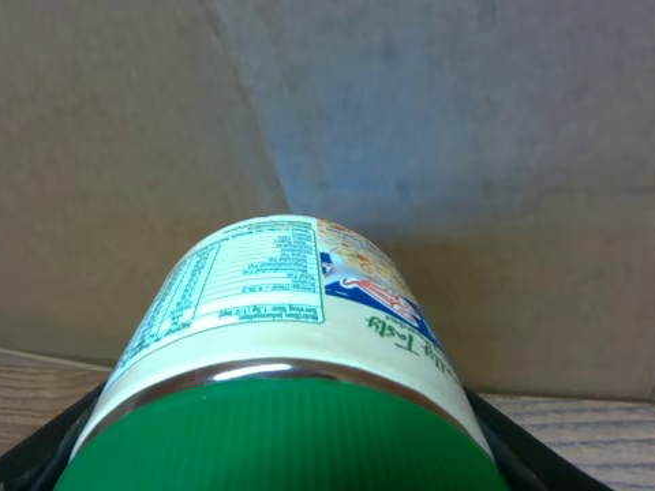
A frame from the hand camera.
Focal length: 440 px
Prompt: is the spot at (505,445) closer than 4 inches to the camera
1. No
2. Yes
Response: 2

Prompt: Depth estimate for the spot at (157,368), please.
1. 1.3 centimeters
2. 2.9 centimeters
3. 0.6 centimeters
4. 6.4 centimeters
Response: 4

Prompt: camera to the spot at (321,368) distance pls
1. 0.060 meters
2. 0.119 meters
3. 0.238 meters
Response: 1

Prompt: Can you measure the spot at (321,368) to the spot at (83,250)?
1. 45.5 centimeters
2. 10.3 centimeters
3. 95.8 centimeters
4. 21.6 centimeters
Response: 4

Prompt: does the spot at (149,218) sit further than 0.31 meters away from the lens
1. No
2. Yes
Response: 1

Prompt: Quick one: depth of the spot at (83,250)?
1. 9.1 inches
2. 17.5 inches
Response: 1

